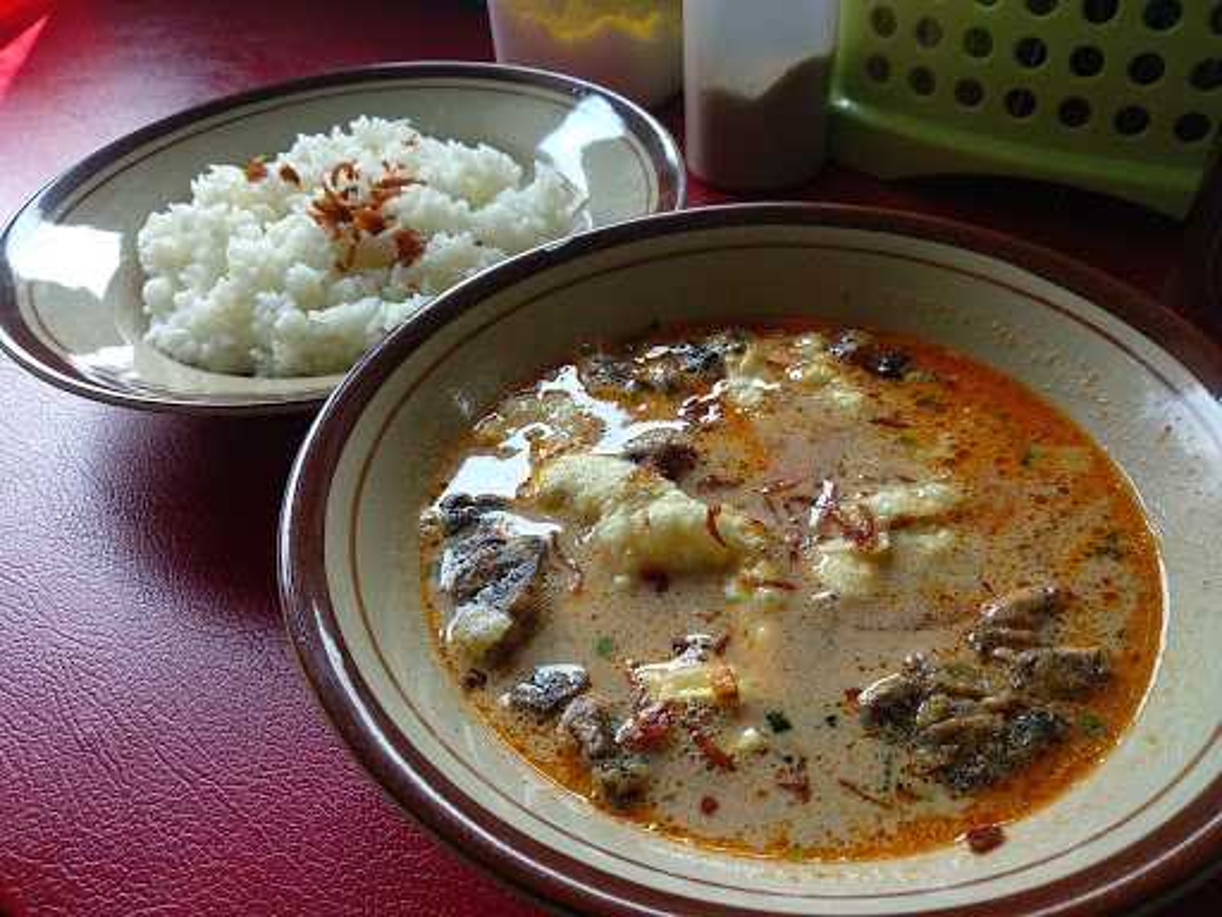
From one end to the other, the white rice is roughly 12.6cm.
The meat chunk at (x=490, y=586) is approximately 2.1cm in width.
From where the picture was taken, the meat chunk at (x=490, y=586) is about 35.1cm away.
